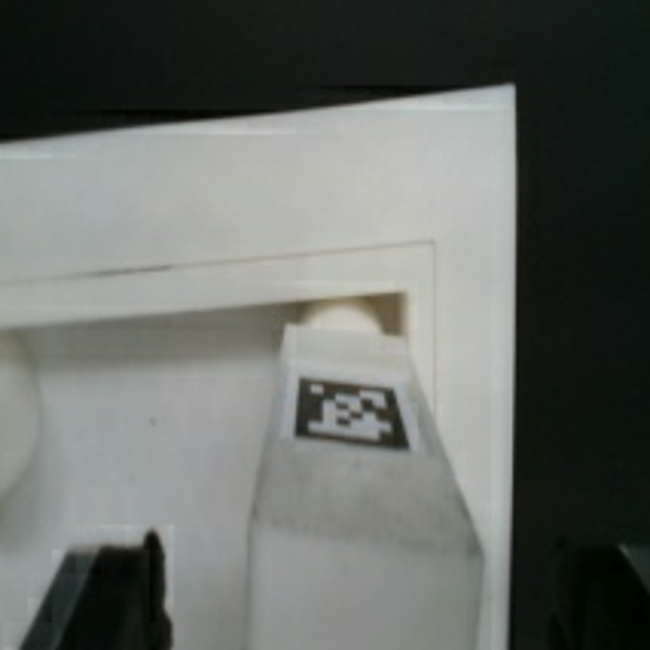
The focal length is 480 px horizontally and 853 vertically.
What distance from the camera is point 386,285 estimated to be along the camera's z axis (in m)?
0.12

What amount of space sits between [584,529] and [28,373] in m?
0.18

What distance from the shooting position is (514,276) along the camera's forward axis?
0.12m

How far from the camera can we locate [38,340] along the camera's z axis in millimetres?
154

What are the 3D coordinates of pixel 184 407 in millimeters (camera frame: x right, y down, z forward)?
(-46, 15, 157)

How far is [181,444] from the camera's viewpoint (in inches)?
6.22

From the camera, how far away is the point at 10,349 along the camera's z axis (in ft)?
0.48

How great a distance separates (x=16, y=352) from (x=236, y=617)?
85mm

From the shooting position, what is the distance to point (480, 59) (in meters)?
0.14

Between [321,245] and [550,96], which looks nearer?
[321,245]

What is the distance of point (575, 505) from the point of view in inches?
6.33

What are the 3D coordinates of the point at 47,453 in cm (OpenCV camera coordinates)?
(-9.1, 2.4, 15.9)

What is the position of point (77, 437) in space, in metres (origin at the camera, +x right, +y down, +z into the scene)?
(-0.081, 0.021, 0.158)

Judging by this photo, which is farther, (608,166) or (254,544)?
(608,166)

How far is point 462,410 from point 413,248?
0.03 metres

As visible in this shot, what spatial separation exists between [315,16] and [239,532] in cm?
9.6

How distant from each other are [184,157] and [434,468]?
78mm

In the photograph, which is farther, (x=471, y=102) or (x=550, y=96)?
(x=550, y=96)

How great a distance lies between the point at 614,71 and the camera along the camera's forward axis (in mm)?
143

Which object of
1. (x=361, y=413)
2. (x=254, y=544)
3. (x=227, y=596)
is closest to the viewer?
(x=254, y=544)

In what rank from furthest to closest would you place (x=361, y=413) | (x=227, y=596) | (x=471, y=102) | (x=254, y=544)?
(x=227, y=596)
(x=471, y=102)
(x=361, y=413)
(x=254, y=544)

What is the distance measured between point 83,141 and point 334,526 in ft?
0.31

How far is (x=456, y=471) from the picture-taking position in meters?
0.13
